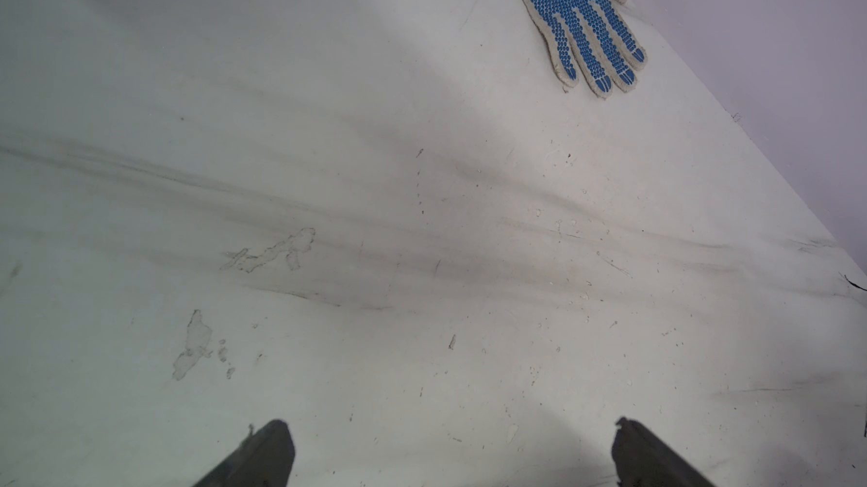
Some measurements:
What lateral offset separates the blue glove from the gripper's fingertips? Give it in mm. Return JSON. Positive means left.
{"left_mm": -103}
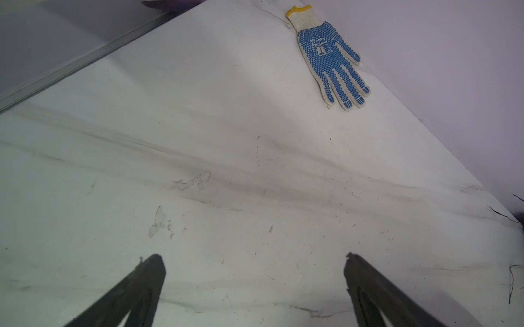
What lateral offset separates the blue-dotted white knit glove from the gripper's fingertips? Give it in mm. Return JSON. Use signs: + is left.
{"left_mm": -141}
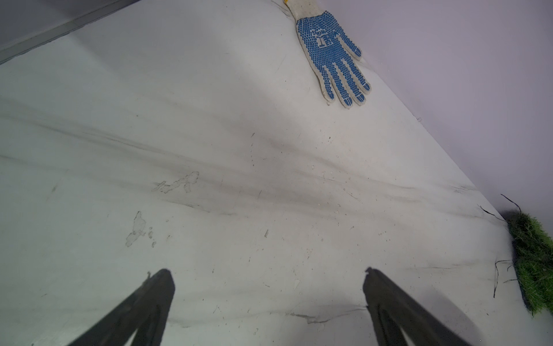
What lateral offset separates the blue-dotted white knit glove from the gripper's fingertips? Give it in mm. Return JSON. Positive means left.
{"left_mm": -100}
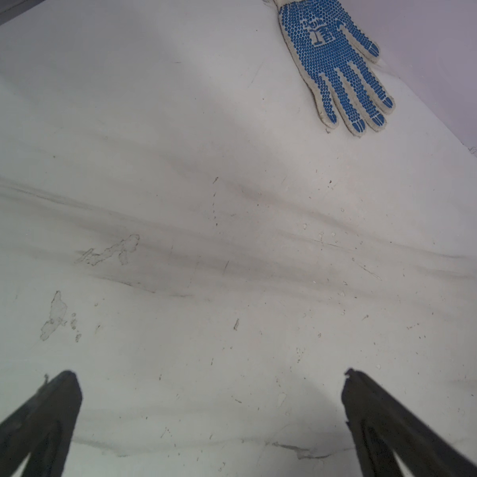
What lateral offset separates the blue-dotted white knit glove from the gripper's fingertips? Give it in mm. Return JSON. Count left as positive.
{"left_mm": -134}
